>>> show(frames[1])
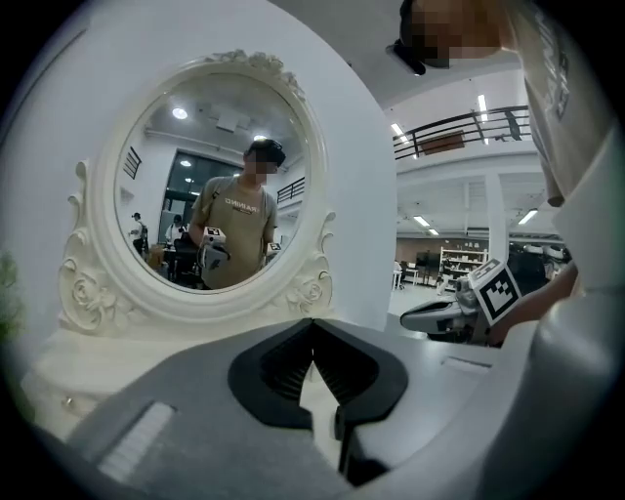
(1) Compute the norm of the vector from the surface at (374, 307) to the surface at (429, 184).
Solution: Approximately 2.86 metres.
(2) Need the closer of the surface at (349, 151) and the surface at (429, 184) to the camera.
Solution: The surface at (349, 151).
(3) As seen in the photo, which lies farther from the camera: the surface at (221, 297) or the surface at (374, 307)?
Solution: The surface at (374, 307).
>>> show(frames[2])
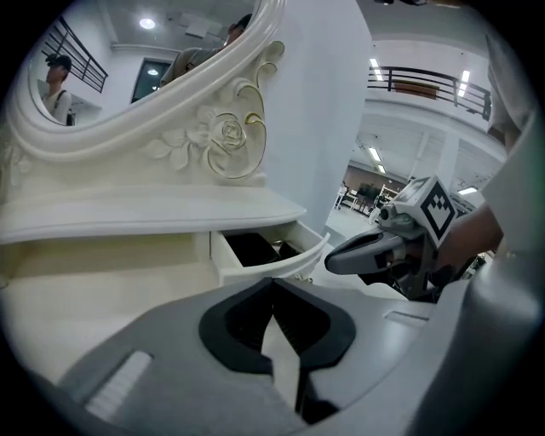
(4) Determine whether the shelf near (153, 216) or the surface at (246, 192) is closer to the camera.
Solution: The shelf near (153, 216).
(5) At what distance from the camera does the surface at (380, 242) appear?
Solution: Approximately 0.13 metres.
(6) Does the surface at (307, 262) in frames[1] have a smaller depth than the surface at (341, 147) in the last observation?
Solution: Yep.
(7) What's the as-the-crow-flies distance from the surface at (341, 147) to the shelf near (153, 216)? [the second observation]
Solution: Approximately 0.65 metres.
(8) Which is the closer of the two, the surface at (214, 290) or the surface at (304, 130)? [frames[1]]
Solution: The surface at (214, 290).
